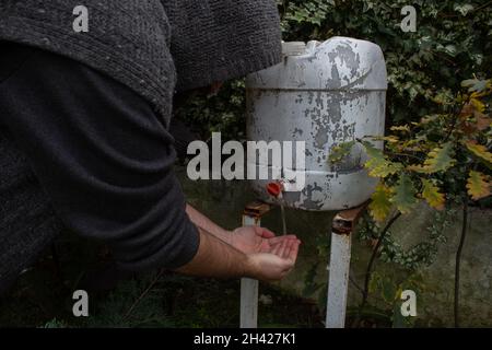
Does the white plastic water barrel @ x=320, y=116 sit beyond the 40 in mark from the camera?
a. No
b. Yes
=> b.
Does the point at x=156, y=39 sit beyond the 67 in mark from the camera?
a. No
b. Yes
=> a.
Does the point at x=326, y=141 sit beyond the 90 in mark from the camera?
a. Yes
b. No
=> b.
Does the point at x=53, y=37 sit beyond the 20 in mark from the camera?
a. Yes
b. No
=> a.
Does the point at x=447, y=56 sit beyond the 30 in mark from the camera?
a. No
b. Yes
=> b.
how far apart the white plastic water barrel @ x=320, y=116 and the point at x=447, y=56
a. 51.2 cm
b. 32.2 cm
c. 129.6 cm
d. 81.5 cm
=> a.
